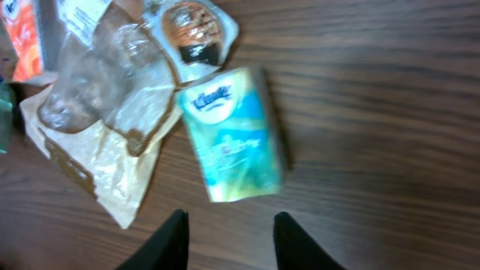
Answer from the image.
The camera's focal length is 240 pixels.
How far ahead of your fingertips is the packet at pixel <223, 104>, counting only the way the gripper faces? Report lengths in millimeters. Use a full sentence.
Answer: The forward offset of the packet at pixel <223, 104> from the gripper's fingertips along the gripper's axis is 59 mm.
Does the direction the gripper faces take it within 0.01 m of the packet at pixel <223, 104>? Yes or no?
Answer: No.
